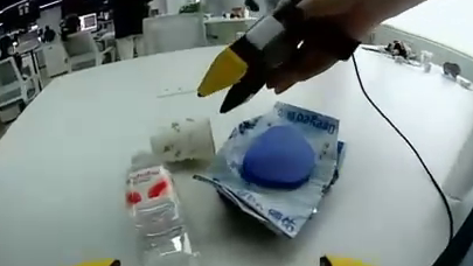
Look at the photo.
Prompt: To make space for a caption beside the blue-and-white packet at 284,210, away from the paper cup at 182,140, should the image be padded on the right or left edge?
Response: right

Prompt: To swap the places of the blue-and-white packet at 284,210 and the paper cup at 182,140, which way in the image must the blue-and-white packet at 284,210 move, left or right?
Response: left

